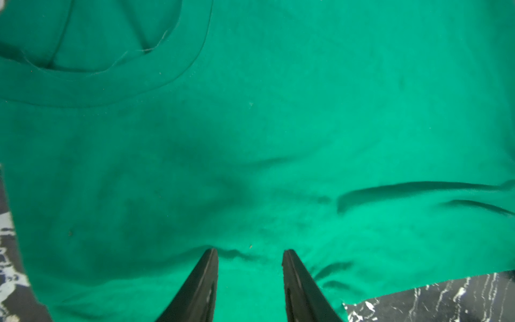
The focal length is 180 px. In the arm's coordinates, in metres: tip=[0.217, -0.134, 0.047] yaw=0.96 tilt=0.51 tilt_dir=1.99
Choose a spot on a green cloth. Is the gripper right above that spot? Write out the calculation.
Green cloth: at (254, 129)
Going straight down, the gripper lands at: (237, 228)
Error right in the picture ≈ 0.013 m
Error up in the picture ≈ 0.067 m
Picture right, in the arm's axes = (cos(yaw), sin(yaw)) = (cos(0.96), sin(0.96)) = (0.574, 0.819)
Picture up, in the arm's axes = (-sin(yaw), cos(yaw)) = (-0.819, 0.574)
Move = error right × picture right + error up × picture up = 0.013 × (0.574, 0.819) + 0.067 × (-0.819, 0.574) = (-0.047, 0.049) m
New position = tip + move = (0.217, -0.134) + (-0.047, 0.049) = (0.170, -0.085) m
Distance to move = √((-0.047)² + 0.049²) = 0.068 m
Lined up (within 0.02 m)? 0.068 ≥ 0.02, so no
